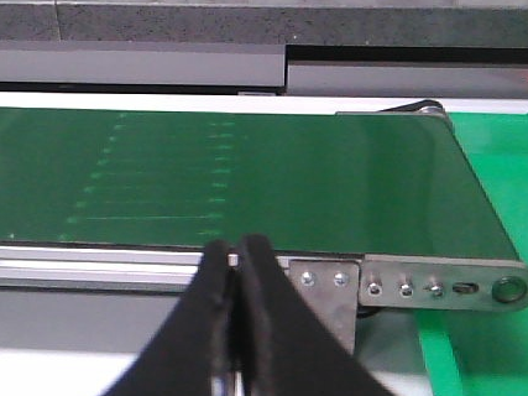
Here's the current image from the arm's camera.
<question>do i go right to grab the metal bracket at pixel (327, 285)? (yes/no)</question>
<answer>yes</answer>
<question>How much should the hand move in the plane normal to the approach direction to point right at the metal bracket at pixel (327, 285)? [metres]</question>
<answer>right 0.043 meters, then down 0.109 meters</answer>
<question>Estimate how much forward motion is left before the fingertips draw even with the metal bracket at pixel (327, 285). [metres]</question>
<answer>0.152 meters</answer>
